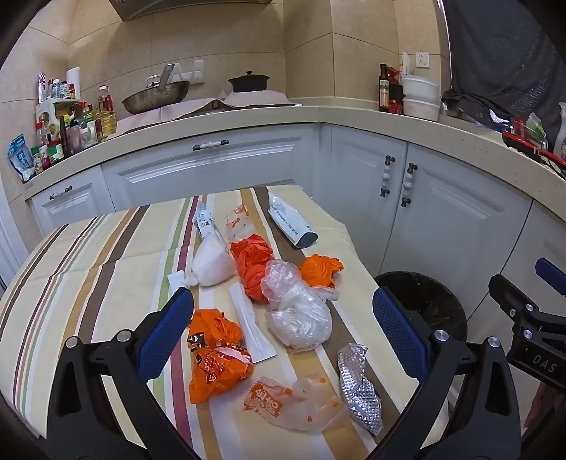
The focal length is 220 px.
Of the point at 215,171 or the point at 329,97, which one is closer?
the point at 215,171

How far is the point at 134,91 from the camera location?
0.779 meters

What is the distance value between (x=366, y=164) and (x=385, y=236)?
22.3 cm

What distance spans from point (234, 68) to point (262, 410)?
1.344m

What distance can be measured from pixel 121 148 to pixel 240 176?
1.377ft

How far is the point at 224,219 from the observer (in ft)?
1.214

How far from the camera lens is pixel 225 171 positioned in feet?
2.290

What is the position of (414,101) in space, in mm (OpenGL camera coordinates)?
(547, 536, -683)

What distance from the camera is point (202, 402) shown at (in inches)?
4.86

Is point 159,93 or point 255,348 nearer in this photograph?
point 255,348

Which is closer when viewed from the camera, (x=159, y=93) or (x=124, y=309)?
(x=124, y=309)

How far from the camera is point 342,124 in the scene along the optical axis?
0.624m

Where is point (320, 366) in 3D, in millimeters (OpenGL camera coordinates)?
(30, -114, -154)

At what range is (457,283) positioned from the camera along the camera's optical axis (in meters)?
0.387

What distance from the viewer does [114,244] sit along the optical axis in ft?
1.020

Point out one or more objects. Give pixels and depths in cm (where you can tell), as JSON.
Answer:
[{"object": "embossed foil wrapper", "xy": [359, 385], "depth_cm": 12.4}, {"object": "striped table", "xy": [88, 255]}]

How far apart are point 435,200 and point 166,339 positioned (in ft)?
1.773

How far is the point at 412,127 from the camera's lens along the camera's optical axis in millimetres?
390
